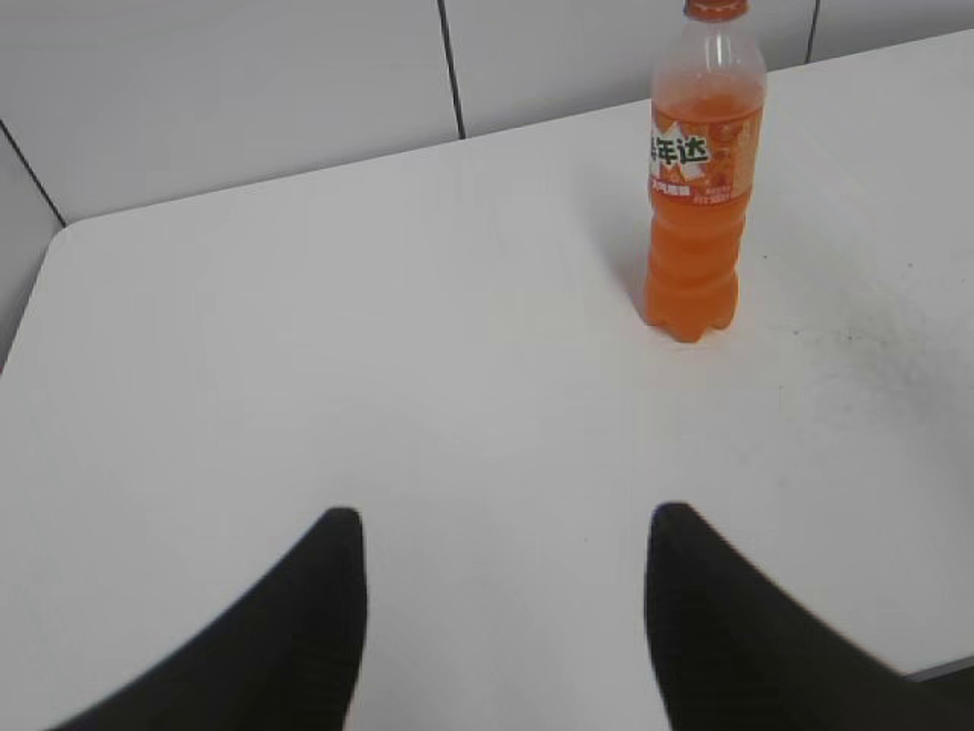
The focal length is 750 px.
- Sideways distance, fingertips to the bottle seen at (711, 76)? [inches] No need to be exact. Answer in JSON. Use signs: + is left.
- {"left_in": -4}
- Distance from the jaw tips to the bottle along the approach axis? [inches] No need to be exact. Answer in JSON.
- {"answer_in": 13}
